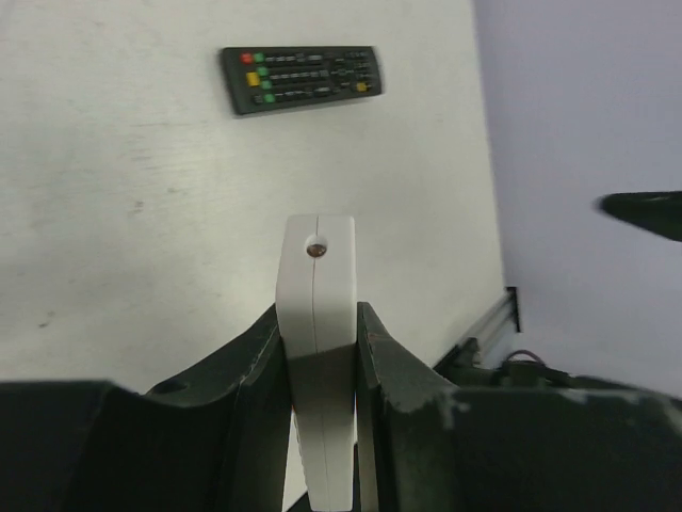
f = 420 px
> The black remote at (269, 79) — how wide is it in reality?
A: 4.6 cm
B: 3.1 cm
A
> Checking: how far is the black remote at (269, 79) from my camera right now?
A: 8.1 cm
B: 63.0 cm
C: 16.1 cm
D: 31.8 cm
D
